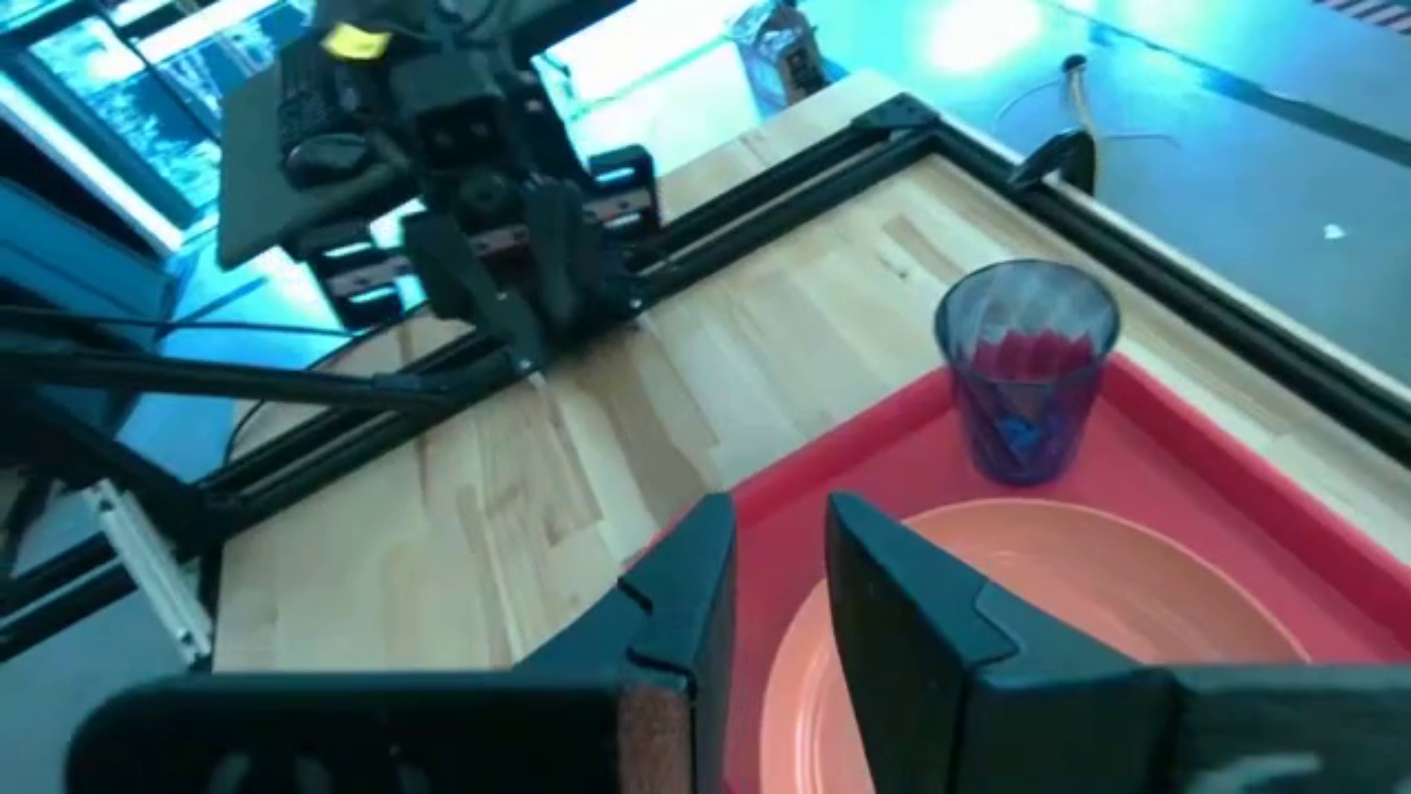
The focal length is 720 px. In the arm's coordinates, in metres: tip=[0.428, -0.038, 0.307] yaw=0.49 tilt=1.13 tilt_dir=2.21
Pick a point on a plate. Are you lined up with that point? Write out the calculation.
Plate: at (1081, 561)
Going straight down, the gripper lands: below the picture
Error right in the picture ≈ 0.099 m
Error up in the picture ≈ 0.134 m
Picture right, in the arm's axes = (cos(yaw), sin(yaw)) = (cos(0.49), sin(0.49)) = (0.882, 0.471)
Picture up, in the arm's axes = (-sin(yaw), cos(yaw)) = (-0.471, 0.882)
Move = error right × picture right + error up × picture up = 0.099 × (0.882, 0.471) + 0.134 × (-0.471, 0.882) = (0.024, 0.165) m
New position = tip + move = (0.428, -0.038) + (0.024, 0.165) = (0.452, 0.127) m
Length of the move = √(0.024² + 0.165²) = 0.167 m
Lined up (within 0.02 m)? 0.167 ≥ 0.02, so no
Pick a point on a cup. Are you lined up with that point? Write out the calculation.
Cup: at (1026, 316)
Going straight down, the gripper lands: below the picture
Error right in the picture ≈ 0.102 m
Error up in the picture ≈ 0.247 m
Picture right, in the arm's axes = (cos(yaw), sin(yaw)) = (cos(0.49), sin(0.49)) = (0.882, 0.471)
Picture up, in the arm's axes = (-sin(yaw), cos(yaw)) = (-0.471, 0.882)
Move = error right × picture right + error up × picture up = 0.102 × (0.882, 0.471) + 0.247 × (-0.471, 0.882) = (-0.026, 0.266) m
New position = tip + move = (0.428, -0.038) + (-0.026, 0.266) = (0.402, 0.228) m
Length of the move = √((-0.026)² + 0.266²) = 0.267 m
Lined up (within 0.02 m)? 0.267 ≥ 0.02, so no
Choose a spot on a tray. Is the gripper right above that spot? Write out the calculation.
Tray: at (1162, 473)
Going straight down, the gripper lands: below the picture
Error right in the picture ≈ 0.162 m
Error up in the picture ≈ 0.188 m
Picture right, in the arm's axes = (cos(yaw), sin(yaw)) = (cos(0.49), sin(0.49)) = (0.882, 0.471)
Picture up, in the arm's axes = (-sin(yaw), cos(yaw)) = (-0.471, 0.882)
Move = error right × picture right + error up × picture up = 0.162 × (0.882, 0.471) + 0.188 × (-0.471, 0.882) = (0.054, 0.242) m
New position = tip + move = (0.428, -0.038) + (0.054, 0.242) = (0.482, 0.204) m
Length of the move = √(0.054² + 0.242²) = 0.248 m
Lined up (within 0.02 m)? 0.248 ≥ 0.02, so no
